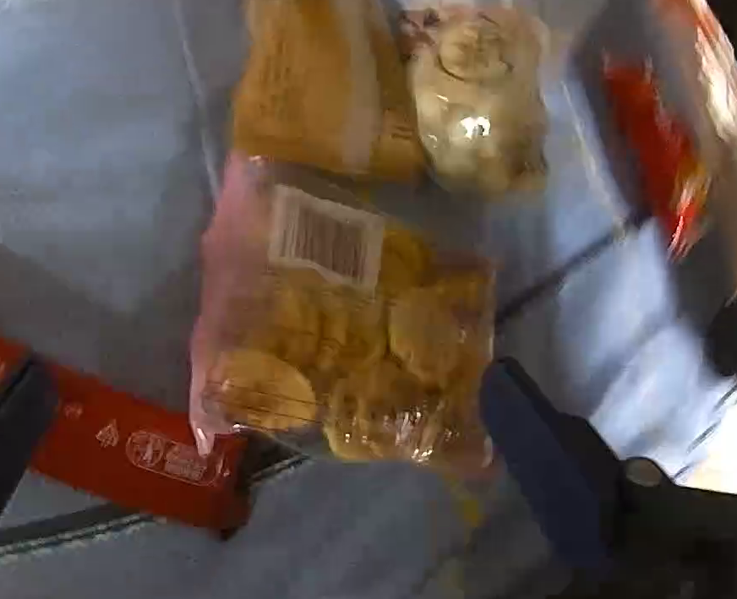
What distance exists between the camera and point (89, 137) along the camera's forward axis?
0.397 ft

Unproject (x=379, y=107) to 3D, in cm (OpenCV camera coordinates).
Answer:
(0.5, -6.1, 16.0)

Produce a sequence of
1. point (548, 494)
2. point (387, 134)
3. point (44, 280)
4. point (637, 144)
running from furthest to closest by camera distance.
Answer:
point (637, 144), point (387, 134), point (44, 280), point (548, 494)

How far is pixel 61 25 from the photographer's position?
0.114 metres

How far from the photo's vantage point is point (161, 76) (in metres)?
0.133

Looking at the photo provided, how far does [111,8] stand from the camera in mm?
123

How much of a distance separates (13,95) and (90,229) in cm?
4.4

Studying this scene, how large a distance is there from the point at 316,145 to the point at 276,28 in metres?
0.040

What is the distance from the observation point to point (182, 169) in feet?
0.447

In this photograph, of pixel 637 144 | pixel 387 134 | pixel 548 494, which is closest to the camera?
pixel 548 494

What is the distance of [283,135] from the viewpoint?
140mm

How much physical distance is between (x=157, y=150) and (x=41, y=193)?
0.115 ft

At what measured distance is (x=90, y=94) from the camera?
12.1 centimetres

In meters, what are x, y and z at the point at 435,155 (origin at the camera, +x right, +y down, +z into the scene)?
(0.024, -0.048, 0.172)

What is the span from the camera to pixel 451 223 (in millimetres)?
185

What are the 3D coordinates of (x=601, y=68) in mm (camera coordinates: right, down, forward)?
(145, -129, 267)

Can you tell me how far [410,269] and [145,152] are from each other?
84 millimetres

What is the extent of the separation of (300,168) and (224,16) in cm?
5.8

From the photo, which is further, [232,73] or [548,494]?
[232,73]

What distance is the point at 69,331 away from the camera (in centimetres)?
11.6

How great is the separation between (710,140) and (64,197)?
0.423 meters

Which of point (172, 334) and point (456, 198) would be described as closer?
point (172, 334)

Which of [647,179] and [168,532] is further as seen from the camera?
[647,179]
